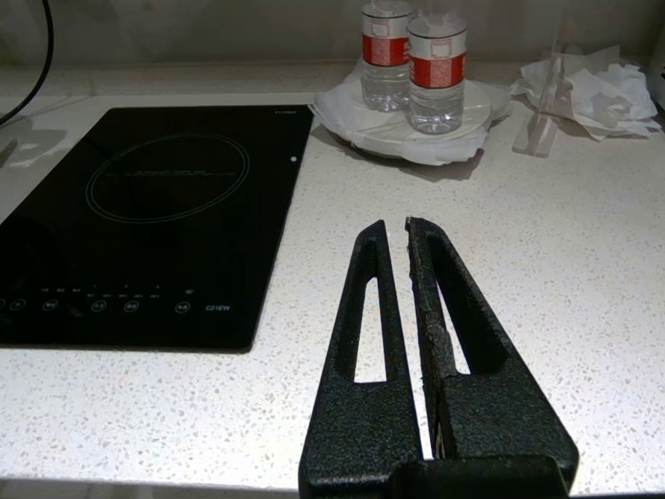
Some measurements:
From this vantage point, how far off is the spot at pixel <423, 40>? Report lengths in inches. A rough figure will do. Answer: The depth is 19 in.
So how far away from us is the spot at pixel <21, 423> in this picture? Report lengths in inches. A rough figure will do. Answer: 14 in from the camera.
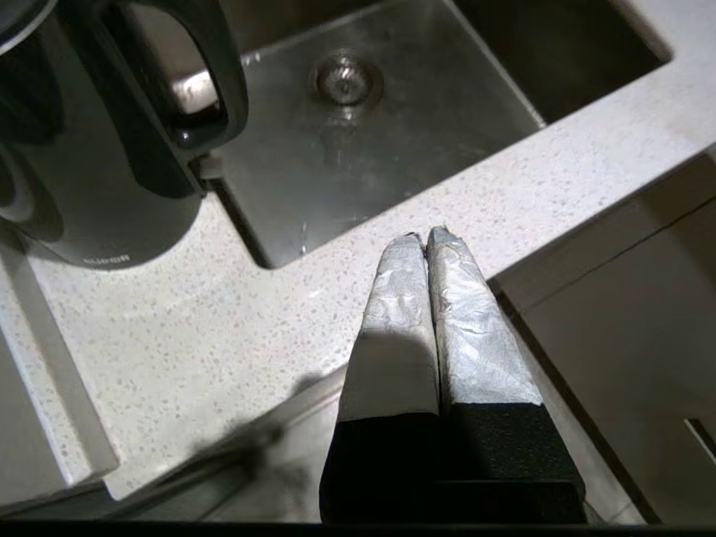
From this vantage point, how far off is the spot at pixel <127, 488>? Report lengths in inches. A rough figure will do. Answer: The depth is 13 in.
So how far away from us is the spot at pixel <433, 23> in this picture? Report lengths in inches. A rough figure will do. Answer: 30 in from the camera.
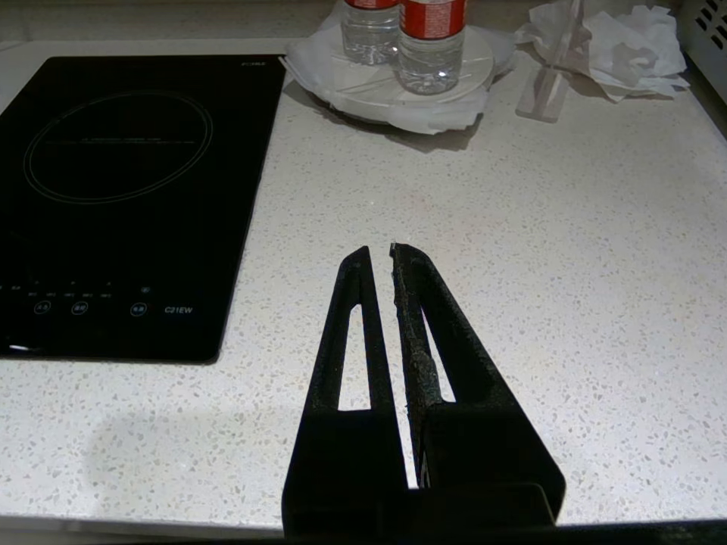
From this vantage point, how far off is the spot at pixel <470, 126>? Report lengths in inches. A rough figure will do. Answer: The depth is 20 in.
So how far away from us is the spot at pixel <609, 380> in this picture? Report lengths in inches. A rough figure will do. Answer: 13 in from the camera.
